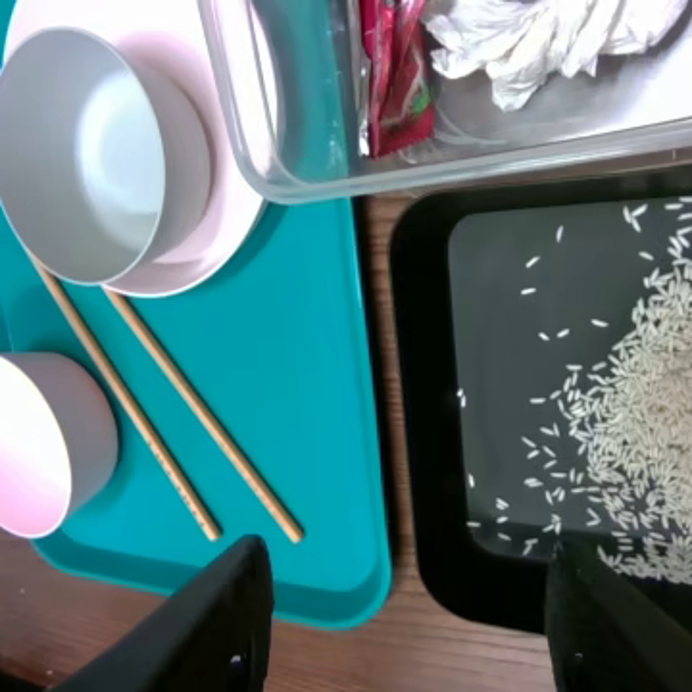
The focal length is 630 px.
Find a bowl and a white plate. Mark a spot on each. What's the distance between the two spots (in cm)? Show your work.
Bowl: at (97, 135), depth ≈ 35.0 cm
White plate: at (152, 29), depth ≈ 32.1 cm
Offset in the image plane ≈ 6.2 cm
Depth offset = 35.0 − 32.1 = 2.9 cm
Distance = √(offset in the image plane² + depth offset²) = √(6.2² + 2.9²) = 6.8 cm
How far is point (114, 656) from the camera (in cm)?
6.0
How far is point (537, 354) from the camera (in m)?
0.28
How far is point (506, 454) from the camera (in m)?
0.29
